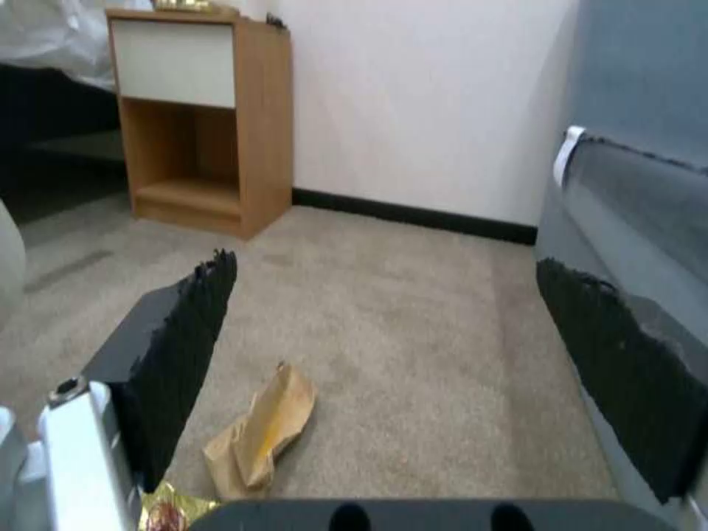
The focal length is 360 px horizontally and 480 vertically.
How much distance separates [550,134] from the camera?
1.066 metres

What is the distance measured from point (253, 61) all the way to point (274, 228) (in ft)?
1.202

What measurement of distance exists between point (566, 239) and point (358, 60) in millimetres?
757

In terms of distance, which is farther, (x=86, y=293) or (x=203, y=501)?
(x=86, y=293)

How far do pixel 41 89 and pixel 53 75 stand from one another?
0.150 ft

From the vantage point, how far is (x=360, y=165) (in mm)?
1252

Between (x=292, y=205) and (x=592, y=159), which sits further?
(x=292, y=205)

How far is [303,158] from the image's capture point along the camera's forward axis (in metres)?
1.301

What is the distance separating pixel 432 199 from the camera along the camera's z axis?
3.968 feet

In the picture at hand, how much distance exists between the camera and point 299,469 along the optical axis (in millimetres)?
469

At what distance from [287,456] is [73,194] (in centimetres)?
127.2

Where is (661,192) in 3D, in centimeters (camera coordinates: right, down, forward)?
(34.9, -6.5, 41.1)

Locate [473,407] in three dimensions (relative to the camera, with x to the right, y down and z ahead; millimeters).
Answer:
(188, 168, 576)

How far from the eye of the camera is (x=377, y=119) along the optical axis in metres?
1.198

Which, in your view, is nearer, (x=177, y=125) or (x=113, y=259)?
(x=113, y=259)

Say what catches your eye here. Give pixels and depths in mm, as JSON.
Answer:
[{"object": "gold wrapper", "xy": [172, 509], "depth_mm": 396}, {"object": "paper wad", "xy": [262, 434], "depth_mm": 470}]

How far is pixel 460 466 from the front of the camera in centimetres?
48.5

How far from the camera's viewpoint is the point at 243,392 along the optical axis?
57.0cm
